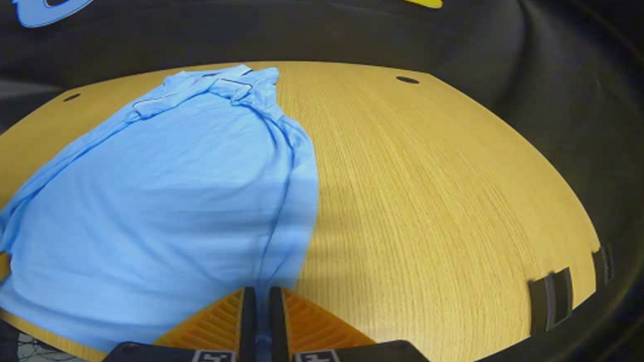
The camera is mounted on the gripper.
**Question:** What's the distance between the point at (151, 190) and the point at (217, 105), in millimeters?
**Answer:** Roughly 203 millimeters in a straight line.

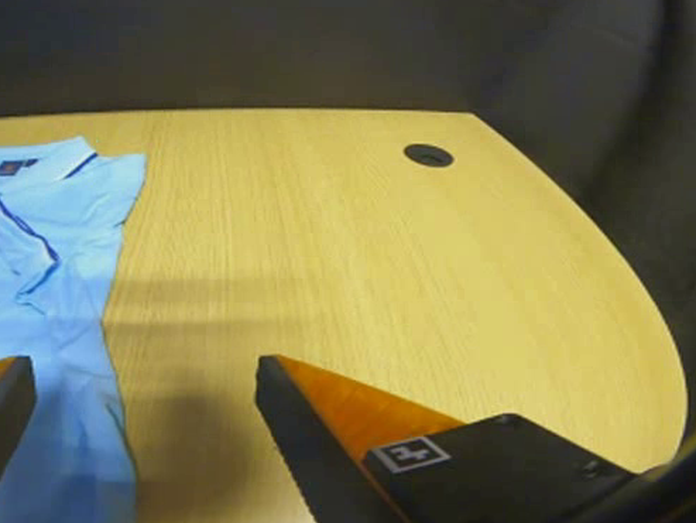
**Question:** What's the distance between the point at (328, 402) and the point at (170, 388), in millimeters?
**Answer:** Roughly 131 millimeters in a straight line.

